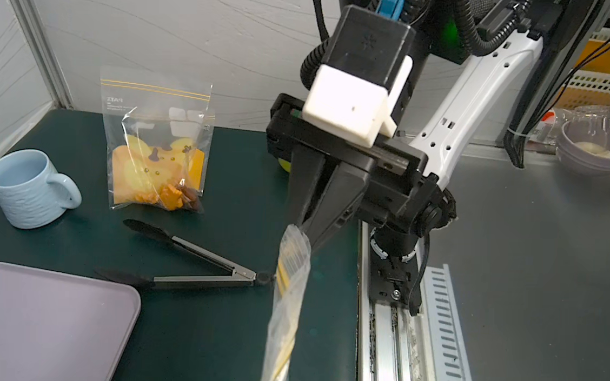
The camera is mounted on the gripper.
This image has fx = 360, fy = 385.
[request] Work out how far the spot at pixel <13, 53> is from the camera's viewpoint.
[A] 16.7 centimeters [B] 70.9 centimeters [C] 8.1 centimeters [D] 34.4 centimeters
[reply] B
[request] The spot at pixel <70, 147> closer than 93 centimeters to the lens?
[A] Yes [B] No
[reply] A
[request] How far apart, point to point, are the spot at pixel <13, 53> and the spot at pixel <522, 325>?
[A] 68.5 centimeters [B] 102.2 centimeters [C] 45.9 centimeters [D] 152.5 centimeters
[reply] B
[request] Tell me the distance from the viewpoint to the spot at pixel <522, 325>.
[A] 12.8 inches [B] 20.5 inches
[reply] B
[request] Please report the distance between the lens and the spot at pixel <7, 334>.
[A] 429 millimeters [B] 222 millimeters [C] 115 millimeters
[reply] A
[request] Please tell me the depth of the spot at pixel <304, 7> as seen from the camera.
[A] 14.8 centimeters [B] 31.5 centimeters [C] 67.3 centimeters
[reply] C
